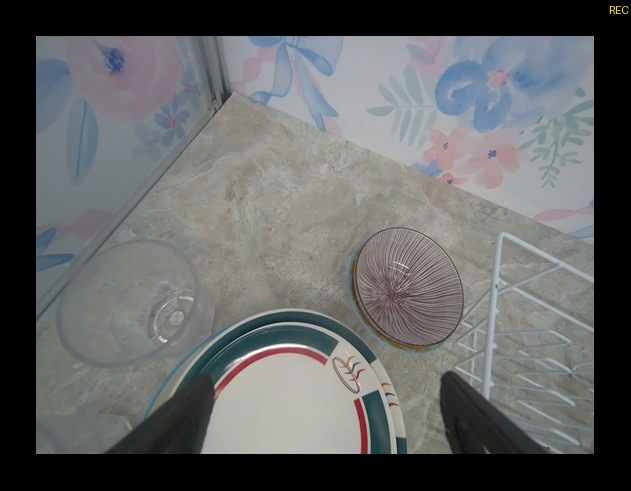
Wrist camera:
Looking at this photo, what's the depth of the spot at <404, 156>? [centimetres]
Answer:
39.9
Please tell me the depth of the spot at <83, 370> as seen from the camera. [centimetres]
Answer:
22.3
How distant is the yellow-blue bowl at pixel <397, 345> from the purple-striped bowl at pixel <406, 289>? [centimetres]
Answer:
7.8
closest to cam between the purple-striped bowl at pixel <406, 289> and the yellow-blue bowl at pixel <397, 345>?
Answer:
yellow-blue bowl
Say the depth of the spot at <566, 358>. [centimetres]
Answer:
28.4
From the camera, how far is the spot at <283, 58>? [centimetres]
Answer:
35.6
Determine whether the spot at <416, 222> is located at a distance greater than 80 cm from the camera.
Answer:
No
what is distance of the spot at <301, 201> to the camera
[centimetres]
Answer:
33.0
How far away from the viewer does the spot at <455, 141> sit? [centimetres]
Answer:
35.1
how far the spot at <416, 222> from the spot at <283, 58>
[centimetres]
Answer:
30.1
